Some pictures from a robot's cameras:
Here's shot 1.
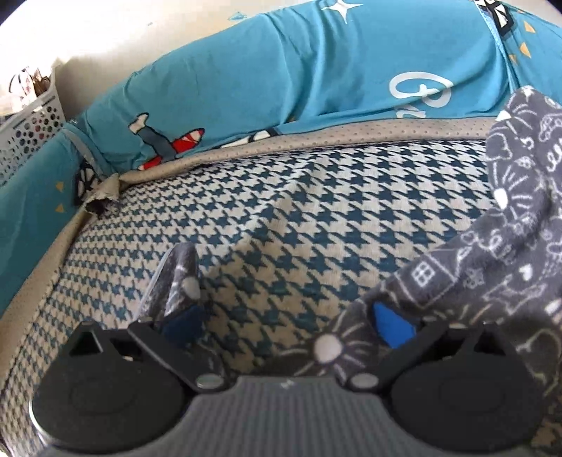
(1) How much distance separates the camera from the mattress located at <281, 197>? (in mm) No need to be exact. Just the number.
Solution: 220
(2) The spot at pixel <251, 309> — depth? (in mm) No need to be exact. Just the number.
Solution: 169
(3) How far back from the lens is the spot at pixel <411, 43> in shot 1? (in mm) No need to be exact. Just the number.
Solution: 201
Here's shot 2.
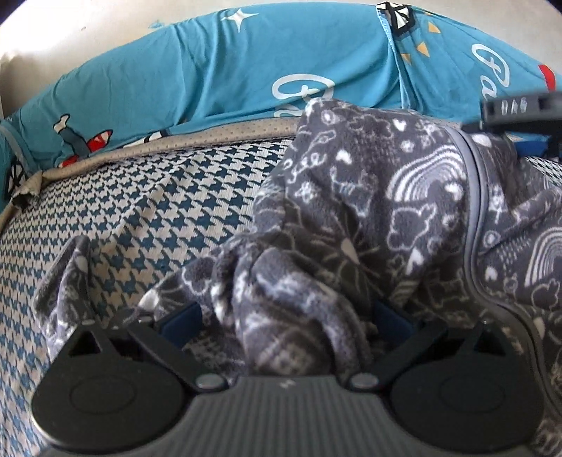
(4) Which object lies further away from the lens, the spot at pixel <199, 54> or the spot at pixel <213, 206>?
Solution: spot at pixel <199, 54>
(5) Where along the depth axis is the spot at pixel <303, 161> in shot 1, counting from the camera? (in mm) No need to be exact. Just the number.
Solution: 262
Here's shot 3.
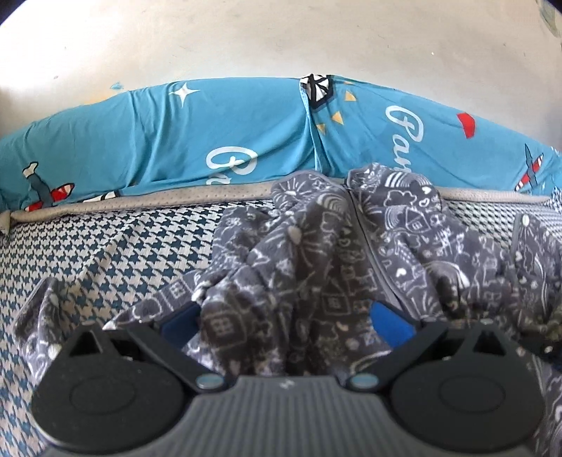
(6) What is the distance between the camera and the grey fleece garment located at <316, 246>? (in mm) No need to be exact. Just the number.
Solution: 216
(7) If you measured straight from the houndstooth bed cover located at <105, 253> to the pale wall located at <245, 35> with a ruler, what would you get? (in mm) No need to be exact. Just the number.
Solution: 406
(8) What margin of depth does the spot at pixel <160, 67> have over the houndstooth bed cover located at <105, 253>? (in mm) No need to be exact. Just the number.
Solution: 94
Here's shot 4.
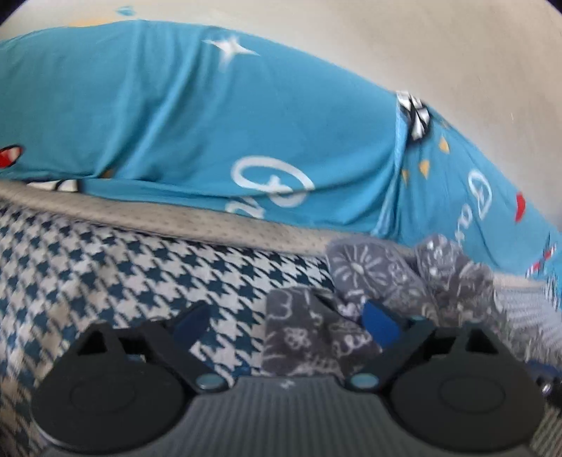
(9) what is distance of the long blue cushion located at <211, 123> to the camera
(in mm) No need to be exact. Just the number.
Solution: 202
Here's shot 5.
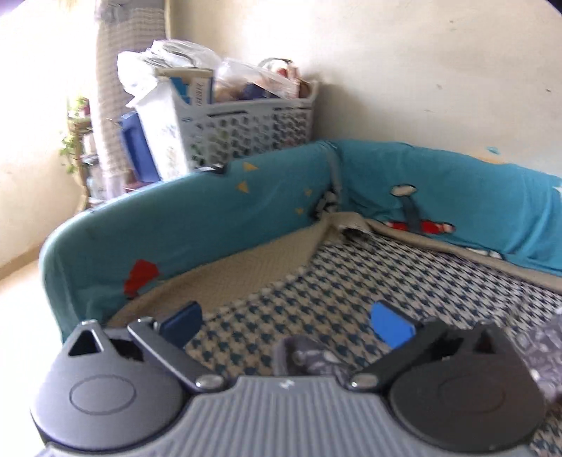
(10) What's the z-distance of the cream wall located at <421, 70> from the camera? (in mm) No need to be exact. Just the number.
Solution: 414
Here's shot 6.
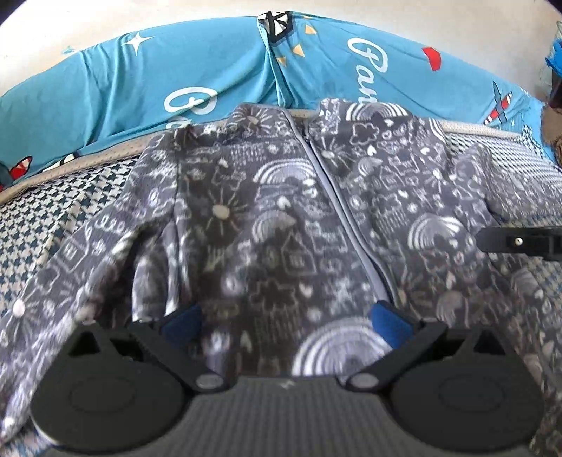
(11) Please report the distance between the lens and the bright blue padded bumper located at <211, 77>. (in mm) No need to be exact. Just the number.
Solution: 298
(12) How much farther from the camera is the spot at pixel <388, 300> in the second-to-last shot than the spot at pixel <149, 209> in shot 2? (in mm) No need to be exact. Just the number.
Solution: 102
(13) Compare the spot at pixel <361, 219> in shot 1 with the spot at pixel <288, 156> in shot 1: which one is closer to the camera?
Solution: spot at pixel <361, 219> in shot 1
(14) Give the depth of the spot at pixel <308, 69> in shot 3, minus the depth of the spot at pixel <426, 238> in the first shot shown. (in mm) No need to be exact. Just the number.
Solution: 236
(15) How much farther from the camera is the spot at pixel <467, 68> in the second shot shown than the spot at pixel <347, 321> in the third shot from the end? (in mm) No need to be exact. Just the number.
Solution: 57
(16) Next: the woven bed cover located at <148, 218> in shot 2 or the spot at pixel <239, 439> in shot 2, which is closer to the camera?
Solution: spot at pixel <239, 439> in shot 2
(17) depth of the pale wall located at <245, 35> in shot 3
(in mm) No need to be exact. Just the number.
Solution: 345
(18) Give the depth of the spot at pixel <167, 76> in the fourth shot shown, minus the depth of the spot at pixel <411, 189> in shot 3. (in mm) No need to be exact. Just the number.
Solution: -141
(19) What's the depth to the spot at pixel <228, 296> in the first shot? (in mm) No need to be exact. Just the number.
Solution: 176
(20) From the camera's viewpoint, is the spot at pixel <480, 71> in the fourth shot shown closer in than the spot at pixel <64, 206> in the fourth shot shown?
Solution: no
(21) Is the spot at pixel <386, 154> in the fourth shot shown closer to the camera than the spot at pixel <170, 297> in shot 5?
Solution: yes
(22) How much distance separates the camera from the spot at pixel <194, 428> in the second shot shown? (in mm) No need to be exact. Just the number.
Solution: 41
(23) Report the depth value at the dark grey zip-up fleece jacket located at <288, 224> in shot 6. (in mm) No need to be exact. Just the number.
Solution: 198
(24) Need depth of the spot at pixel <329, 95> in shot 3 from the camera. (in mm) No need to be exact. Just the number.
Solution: 348
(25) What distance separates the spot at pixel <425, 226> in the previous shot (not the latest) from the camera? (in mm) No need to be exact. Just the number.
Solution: 448
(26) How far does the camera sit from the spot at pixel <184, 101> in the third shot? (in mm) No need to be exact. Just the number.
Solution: 321
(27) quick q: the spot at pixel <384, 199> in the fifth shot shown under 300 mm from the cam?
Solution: no
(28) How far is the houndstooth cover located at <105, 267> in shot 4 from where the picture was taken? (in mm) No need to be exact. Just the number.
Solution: 161
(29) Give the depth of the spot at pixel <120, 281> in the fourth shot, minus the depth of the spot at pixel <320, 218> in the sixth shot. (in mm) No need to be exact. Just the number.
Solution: -44
